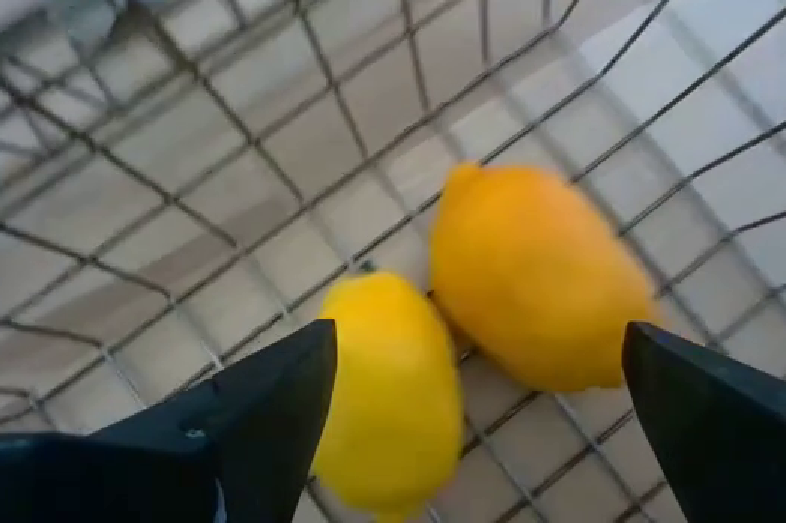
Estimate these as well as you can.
**If the lemon at column 383, row 388 and the orange at column 538, row 283 swapped places, which one would move rightward in the picture, the orange at column 538, row 283 or the lemon at column 383, row 388? Format: JSON**
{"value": "the lemon"}

**Quick one: tapping the lemon at column 383, row 388 to move it nearer the orange at column 538, row 283. left or right side, as seen in the image? Format: JSON**
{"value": "left"}

